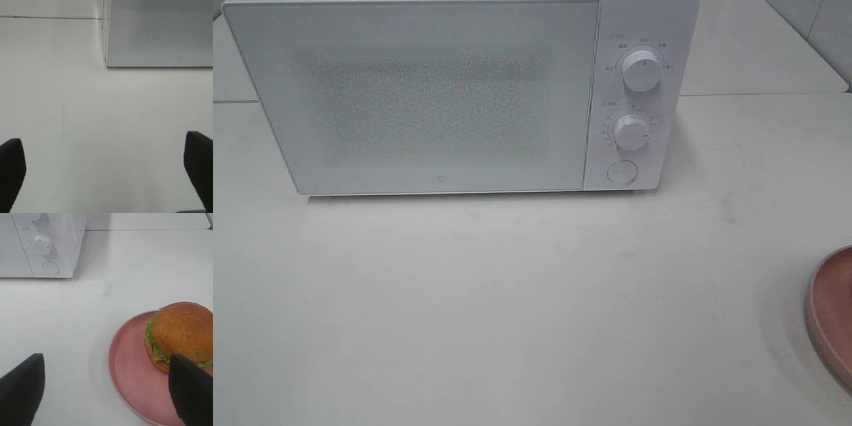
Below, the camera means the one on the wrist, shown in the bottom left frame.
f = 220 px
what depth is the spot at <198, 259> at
22.7 in
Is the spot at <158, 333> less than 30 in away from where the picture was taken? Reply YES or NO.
YES
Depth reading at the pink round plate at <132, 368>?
14.8 in
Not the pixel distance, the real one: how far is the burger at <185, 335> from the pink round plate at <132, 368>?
4.5 in
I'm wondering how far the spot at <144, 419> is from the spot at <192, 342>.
4.9 in
